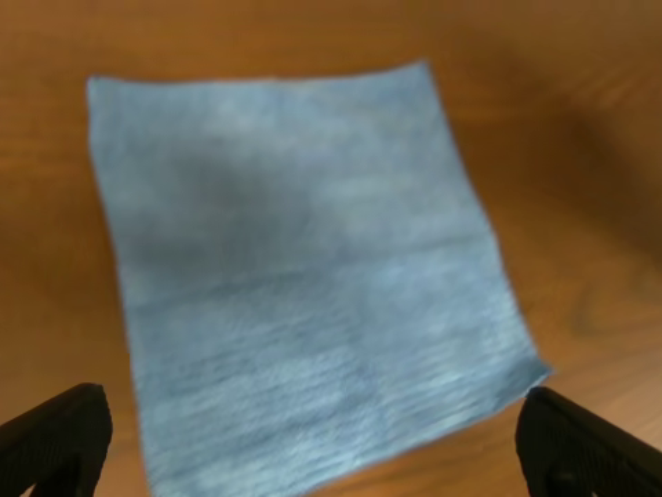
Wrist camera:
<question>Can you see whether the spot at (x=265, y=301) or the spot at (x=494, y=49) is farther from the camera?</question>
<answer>The spot at (x=494, y=49)</answer>
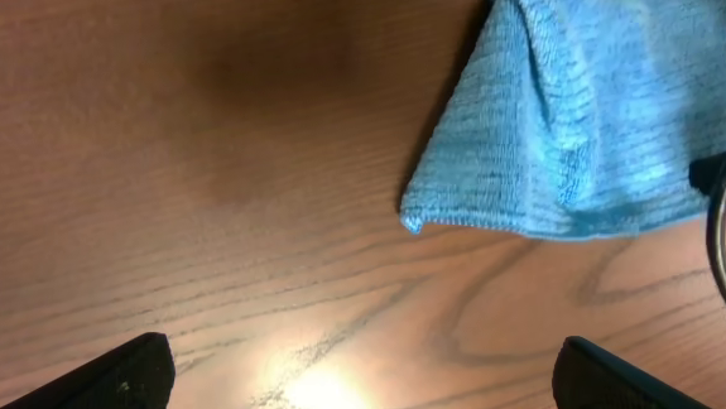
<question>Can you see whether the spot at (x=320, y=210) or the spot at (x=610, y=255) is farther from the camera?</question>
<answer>The spot at (x=610, y=255)</answer>
